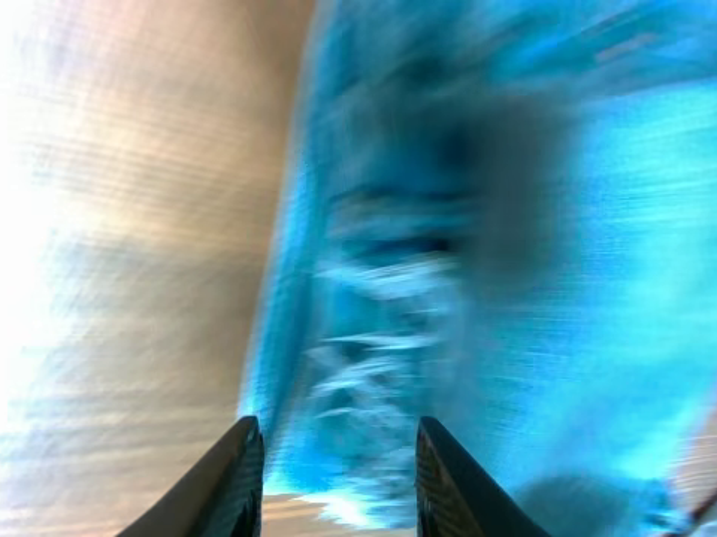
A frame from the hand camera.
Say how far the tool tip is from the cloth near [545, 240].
131 millimeters
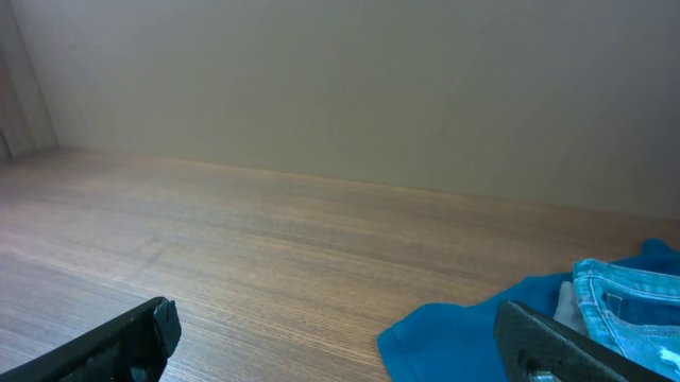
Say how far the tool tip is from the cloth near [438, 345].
238 millimeters
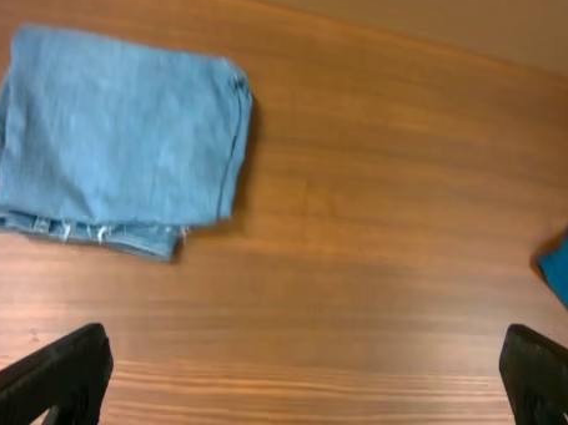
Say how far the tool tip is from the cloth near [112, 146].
395 millimeters
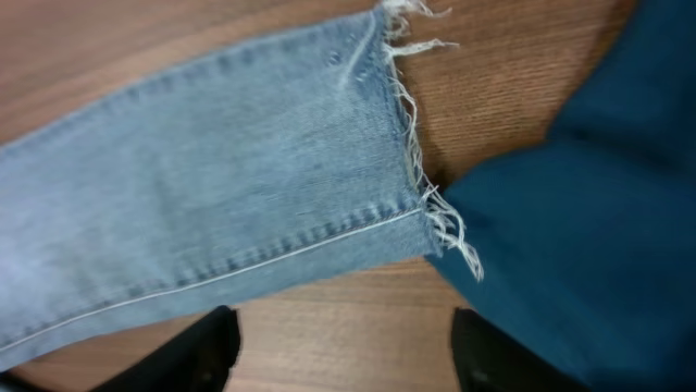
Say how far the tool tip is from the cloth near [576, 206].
117 millimeters
